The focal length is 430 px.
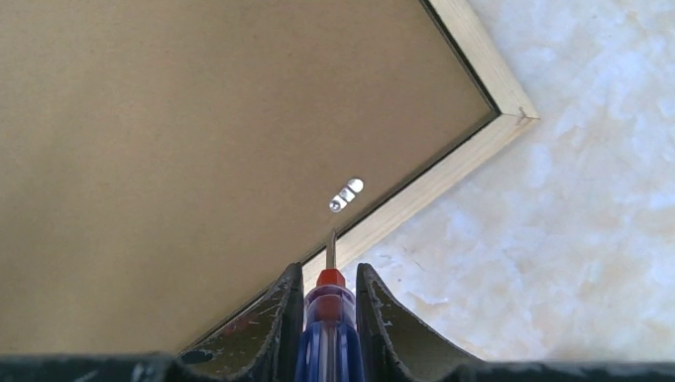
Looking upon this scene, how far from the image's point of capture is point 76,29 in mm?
223

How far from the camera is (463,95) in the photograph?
9.46 inches

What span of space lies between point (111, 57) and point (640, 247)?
33.1cm

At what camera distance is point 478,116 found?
0.798 feet

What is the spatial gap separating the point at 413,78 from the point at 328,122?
52 millimetres

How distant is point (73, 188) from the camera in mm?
235

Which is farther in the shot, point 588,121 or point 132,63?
point 588,121

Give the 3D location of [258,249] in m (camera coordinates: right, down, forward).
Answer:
(-0.046, 0.034, 0.247)

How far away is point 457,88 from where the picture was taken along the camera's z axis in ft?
0.785

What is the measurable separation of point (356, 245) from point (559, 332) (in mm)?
150

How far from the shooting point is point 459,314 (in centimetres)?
26.8

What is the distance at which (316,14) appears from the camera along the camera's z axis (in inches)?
8.96

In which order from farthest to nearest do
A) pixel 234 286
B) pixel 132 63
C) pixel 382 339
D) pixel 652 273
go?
pixel 652 273
pixel 234 286
pixel 132 63
pixel 382 339

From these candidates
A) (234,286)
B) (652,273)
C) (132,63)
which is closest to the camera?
(132,63)

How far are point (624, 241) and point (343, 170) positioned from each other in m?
0.185

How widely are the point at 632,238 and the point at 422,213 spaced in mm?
138

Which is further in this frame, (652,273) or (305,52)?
(652,273)

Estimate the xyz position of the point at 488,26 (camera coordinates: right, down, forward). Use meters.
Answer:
(0.082, -0.090, 0.236)

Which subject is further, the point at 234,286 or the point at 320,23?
the point at 234,286

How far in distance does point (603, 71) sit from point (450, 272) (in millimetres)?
145

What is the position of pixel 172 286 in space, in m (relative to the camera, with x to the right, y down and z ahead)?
(-0.095, 0.055, 0.246)

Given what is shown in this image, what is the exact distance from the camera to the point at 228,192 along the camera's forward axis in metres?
0.241

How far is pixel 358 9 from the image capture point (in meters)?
0.229
